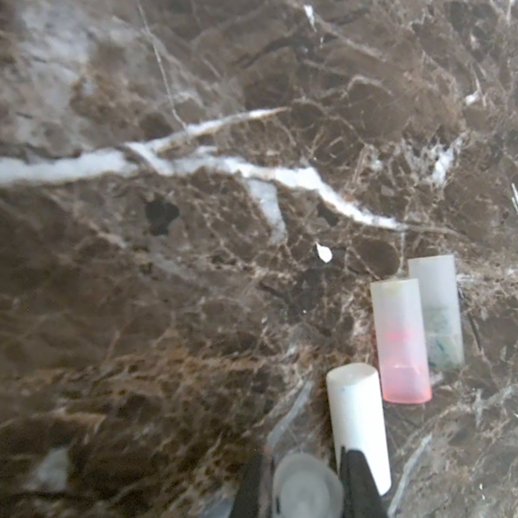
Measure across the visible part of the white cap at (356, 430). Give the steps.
Real span ≈ 1.5 cm
Opposite edges: (333, 433), (384, 427)
Span in the image = √((384 - 333)² + (433 - 427)²) = 51 px
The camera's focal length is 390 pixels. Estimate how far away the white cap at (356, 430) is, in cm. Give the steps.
Depth = focal length × real span / span in the image = 390 × 1.5 / 51 = 11.5 cm
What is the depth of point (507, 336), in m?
0.17
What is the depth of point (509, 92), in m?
0.19
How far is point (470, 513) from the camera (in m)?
0.15
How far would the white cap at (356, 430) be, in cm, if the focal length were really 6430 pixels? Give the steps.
Depth = focal length × real span / span in the image = 6430 × 1.5 / 51 = 189.1 cm
